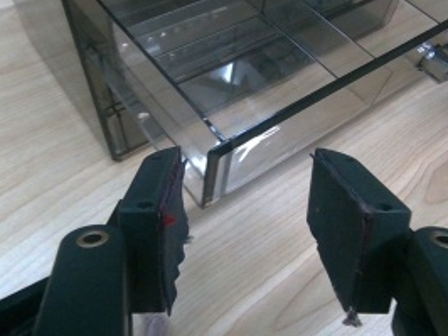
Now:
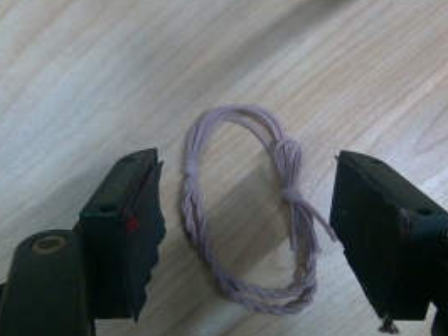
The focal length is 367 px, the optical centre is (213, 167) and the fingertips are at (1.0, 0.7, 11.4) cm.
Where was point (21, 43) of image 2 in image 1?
out of view
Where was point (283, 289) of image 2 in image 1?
out of view
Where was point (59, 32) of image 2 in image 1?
[7, 227]
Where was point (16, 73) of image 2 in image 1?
out of view
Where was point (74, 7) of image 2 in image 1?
[23, 210]
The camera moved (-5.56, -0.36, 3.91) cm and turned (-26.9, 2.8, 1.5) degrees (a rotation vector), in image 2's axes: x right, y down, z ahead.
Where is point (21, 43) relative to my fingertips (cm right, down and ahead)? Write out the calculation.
Match in image 1: out of view, so can't triangulate
Estimated depth ≈ 12.7 cm
Right of the camera = (x - centre x) · depth / focal length = (21 - 213) · 12.7 / 367 = -6.6 cm
Down from the camera = (y - centre y) · depth / focal length = (43 - 167) · 12.7 / 367 = -4.3 cm
Offset = (right, down, depth) - fingertips = (-6.6, -4.3, 12.7) - (1.0, 0.7, 11.4) = (-7.6, -5.0, 1.3) cm
Between the fingers? no
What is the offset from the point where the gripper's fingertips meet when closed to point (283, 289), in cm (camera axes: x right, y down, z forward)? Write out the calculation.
Match in image 1: out of view, so can't triangulate
Estimated depth ≈ 12.0 cm
Right of the camera = (x - centre x) · depth / focal length = (283 - 213) · 12.0 / 367 = 2.3 cm
Down from the camera = (y - centre y) · depth / focal length = (289 - 167) · 12.0 / 367 = 4.0 cm
Offset = (right, down, depth) - fingertips = (2.3, 4.0, 12.0) - (1.0, 0.7, 11.4) = (1.3, 3.3, 0.6) cm
Between the fingers? no
